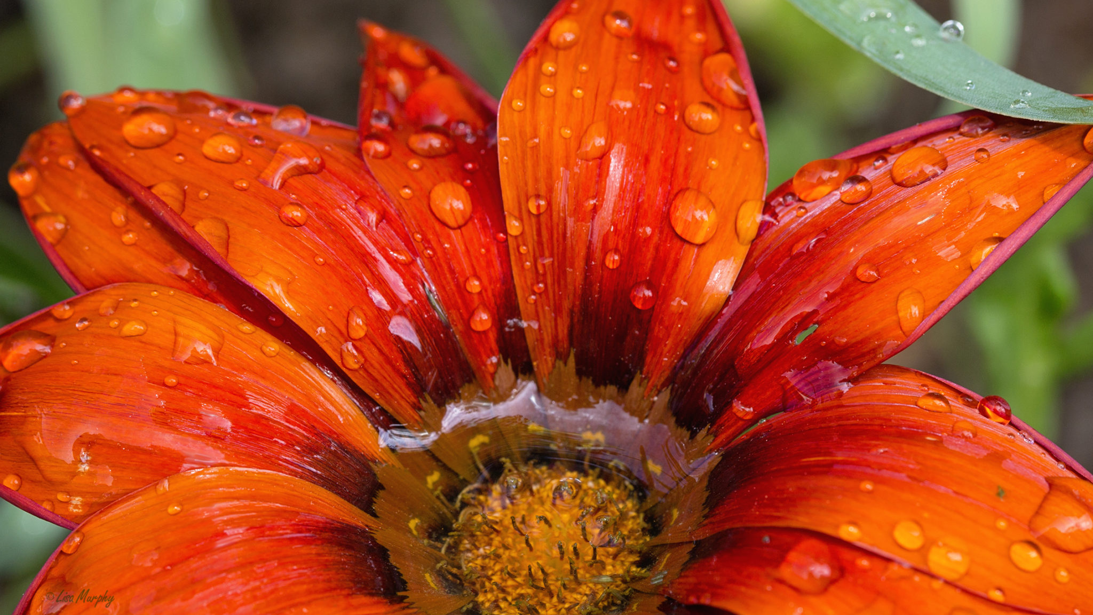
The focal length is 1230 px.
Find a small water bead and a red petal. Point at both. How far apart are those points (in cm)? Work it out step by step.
Small water bead: at (821, 178), depth ≈ 9.2 cm
Red petal: at (286, 228), depth ≈ 9.3 cm
Gap in the image plane ≈ 4.0 cm
Depth gap = 9.3 − 9.2 = 0.1 cm
Total distance = √(gap in the image plane² + depth gap²) = √(4.0² + 0.1²) = 4.0 cm
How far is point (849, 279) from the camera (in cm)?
8.9
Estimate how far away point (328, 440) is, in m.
0.095
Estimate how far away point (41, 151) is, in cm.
10.1
